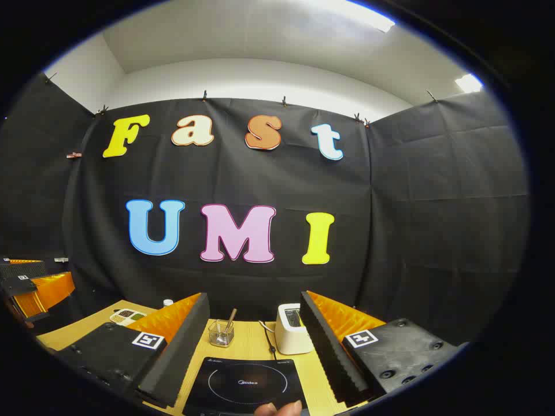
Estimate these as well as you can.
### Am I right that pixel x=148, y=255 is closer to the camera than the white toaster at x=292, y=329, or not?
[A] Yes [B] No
[B] No

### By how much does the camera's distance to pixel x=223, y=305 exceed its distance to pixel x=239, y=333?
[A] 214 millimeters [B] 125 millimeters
[A] 214 millimeters

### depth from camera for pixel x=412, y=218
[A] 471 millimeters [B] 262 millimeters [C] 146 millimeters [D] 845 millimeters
[D] 845 millimeters

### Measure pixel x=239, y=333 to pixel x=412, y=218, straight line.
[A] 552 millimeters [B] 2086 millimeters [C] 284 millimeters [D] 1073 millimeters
[D] 1073 millimeters

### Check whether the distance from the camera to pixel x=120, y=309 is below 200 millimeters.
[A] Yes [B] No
[B] No

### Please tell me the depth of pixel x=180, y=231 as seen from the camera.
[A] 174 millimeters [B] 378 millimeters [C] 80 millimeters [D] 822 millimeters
[D] 822 millimeters

